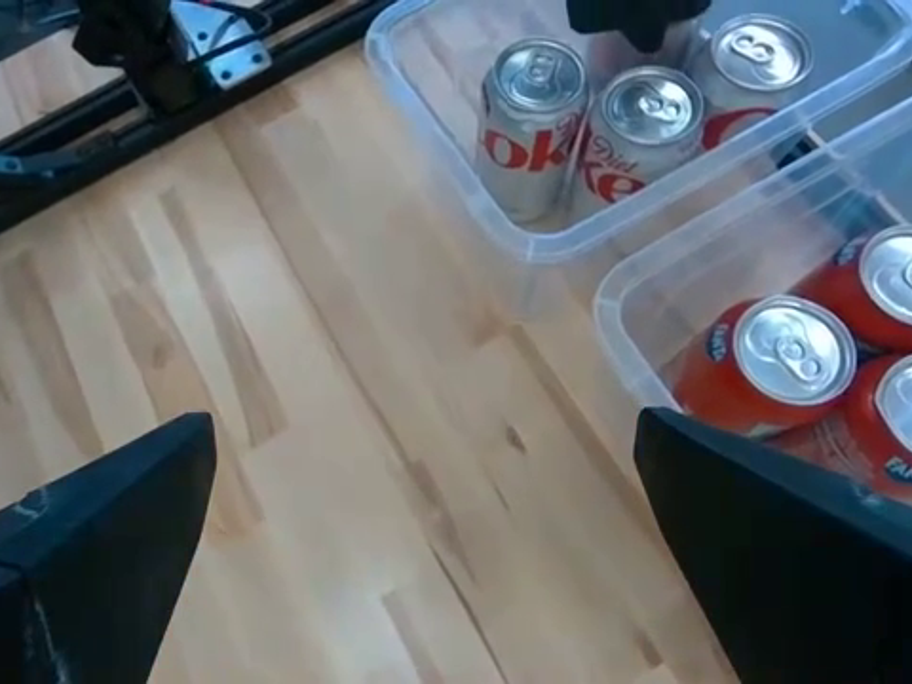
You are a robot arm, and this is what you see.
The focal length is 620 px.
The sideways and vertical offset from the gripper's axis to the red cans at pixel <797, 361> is 19cm right and 5cm down.
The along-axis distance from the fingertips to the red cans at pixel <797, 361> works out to 17cm.
